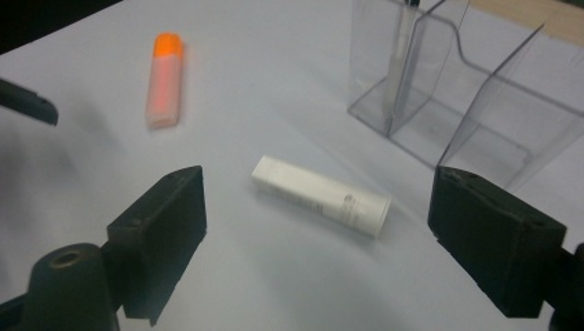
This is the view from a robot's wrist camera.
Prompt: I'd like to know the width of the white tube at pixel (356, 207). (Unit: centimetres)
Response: 2.1cm

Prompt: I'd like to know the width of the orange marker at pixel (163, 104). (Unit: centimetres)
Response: 2.6cm

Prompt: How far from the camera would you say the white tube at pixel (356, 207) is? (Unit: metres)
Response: 0.174m

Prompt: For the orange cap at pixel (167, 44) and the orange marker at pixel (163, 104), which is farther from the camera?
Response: the orange cap

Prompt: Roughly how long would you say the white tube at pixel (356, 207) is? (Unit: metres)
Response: 0.087m

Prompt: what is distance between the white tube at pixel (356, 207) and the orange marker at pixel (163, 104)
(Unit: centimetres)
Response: 18.1cm

